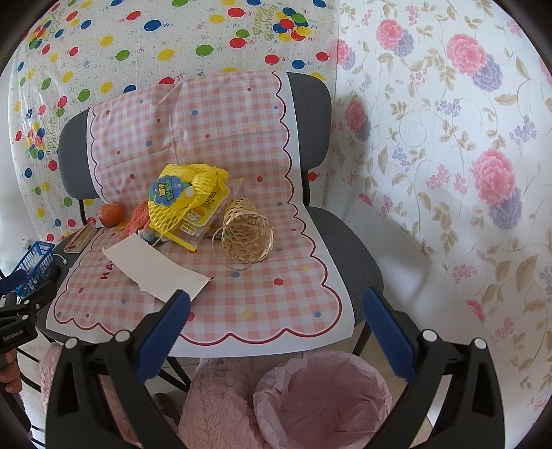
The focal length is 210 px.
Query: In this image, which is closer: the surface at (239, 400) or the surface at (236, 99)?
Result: surface at (239, 400)
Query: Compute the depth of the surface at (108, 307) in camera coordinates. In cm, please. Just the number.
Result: 25.7
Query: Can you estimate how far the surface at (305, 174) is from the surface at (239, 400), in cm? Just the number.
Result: 55.0
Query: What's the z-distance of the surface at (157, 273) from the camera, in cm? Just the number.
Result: 31.9
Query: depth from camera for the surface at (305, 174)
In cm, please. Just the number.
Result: 54.1
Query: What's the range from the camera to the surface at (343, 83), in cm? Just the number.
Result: 60.0
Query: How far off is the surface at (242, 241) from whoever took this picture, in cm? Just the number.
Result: 41.7
